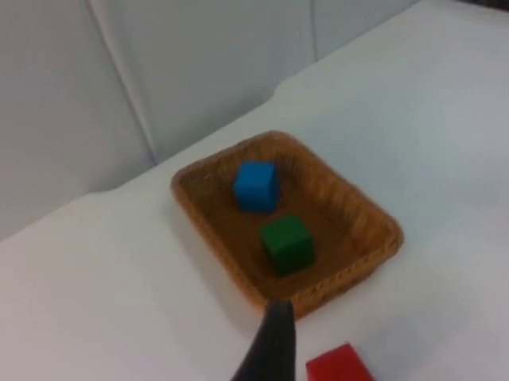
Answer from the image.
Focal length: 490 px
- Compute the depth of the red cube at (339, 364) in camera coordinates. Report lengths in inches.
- I'd say 18.3 in.
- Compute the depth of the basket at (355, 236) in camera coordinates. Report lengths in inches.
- I'd say 24.2 in.
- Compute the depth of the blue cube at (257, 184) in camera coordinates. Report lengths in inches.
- I'd say 25.6 in.
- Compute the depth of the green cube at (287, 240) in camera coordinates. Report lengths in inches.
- I'd say 22.4 in.
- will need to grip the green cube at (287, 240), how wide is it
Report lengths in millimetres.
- Something like 55 mm.
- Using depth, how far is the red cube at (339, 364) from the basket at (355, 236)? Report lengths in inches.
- Close to 7.6 in.
